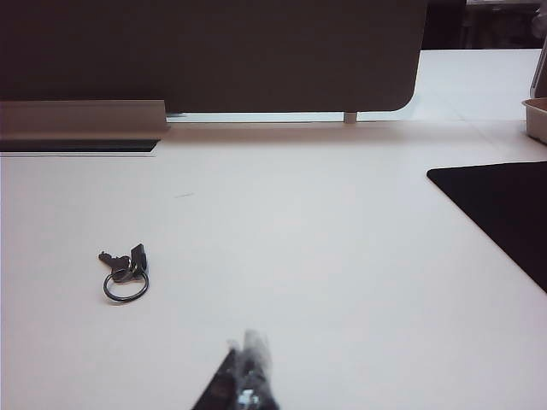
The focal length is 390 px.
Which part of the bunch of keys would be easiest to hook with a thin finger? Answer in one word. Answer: Ring
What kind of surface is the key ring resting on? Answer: A smooth white tabletop
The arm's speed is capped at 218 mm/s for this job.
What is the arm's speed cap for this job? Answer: 218 mm/s
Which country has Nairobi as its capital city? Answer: Kenya
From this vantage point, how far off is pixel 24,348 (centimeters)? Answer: About 27.9 cm.
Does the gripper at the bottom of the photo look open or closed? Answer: The gripper looks closed.
